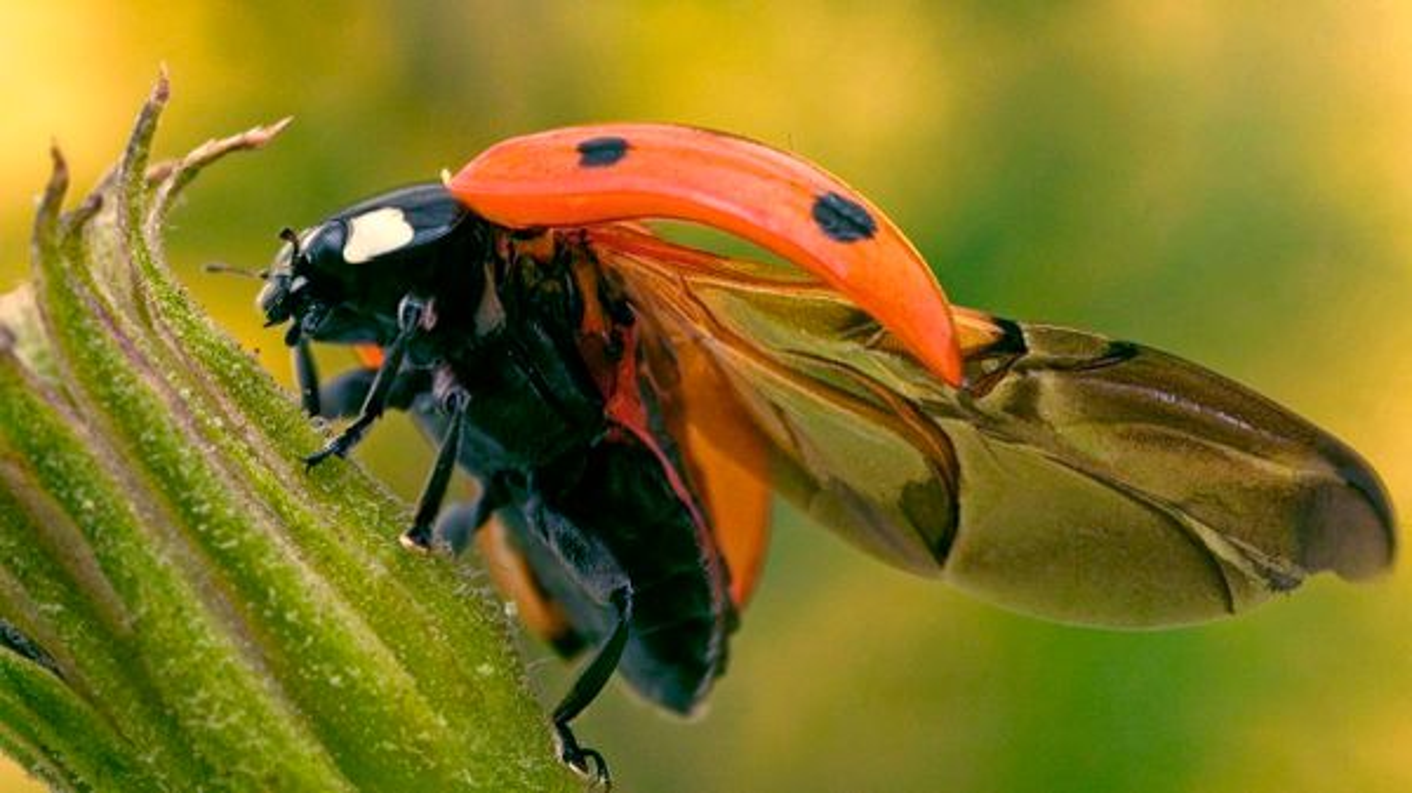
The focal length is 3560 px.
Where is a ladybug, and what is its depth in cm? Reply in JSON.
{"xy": [777, 398], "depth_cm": 3.9}
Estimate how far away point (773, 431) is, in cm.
3.9
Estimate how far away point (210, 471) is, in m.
0.033
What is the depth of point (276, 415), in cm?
3.5
